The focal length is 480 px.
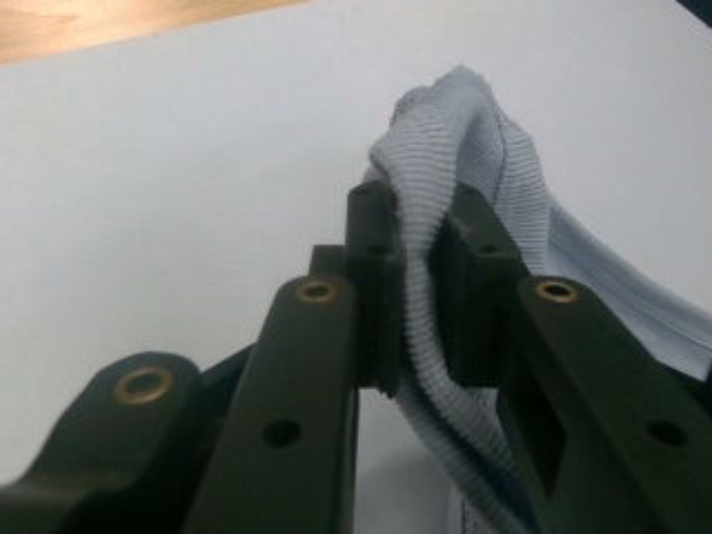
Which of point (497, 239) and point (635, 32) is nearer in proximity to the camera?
point (497, 239)

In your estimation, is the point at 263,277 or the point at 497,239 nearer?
the point at 497,239

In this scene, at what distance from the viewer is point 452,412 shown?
0.096 m

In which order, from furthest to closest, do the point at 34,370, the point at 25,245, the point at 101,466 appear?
the point at 25,245 > the point at 34,370 > the point at 101,466

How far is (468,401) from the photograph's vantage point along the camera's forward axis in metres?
0.097

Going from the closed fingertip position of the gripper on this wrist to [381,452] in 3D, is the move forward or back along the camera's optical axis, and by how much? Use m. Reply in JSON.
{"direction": "forward", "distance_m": 0.068}

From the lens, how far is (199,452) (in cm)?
6.6

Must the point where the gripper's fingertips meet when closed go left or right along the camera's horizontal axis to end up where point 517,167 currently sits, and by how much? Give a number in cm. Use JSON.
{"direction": "right", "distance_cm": 3.7}

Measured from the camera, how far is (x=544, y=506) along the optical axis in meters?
0.071

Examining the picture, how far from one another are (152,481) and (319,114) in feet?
0.730

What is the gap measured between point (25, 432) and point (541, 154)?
0.265 m

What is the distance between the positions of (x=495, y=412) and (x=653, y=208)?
226 millimetres

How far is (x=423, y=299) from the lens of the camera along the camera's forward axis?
9.8 centimetres

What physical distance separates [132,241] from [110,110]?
7.3 centimetres

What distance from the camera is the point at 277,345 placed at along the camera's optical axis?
0.225ft

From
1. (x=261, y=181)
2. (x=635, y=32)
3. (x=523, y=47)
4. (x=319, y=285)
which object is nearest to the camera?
(x=319, y=285)

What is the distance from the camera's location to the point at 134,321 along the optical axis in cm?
18.3

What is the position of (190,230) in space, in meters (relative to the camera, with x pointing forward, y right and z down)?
(0.205, -0.069, -0.015)

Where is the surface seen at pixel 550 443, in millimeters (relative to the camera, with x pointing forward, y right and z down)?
(73, 30, 27)

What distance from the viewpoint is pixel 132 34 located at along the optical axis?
11.10 inches

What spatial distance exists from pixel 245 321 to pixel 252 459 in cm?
14.3

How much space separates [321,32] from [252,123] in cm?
8.4

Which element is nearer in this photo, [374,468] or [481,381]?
[481,381]

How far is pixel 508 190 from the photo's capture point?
0.444 feet

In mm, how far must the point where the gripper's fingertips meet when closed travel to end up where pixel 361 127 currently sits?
160

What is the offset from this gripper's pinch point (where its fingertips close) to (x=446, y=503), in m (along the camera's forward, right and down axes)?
(0.064, 0.023, 0.090)

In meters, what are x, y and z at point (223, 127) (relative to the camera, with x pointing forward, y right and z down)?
(0.235, -0.063, -0.067)
